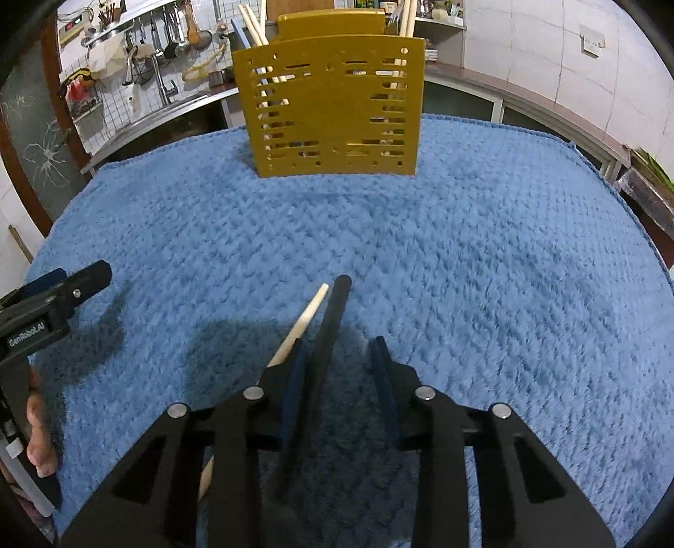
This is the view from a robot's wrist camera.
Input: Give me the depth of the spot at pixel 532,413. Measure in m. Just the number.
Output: 0.092
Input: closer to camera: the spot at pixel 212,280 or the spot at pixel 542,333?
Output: spot at pixel 542,333
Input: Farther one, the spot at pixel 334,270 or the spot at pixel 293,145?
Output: spot at pixel 293,145
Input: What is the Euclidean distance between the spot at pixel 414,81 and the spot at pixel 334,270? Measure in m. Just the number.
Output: 0.161
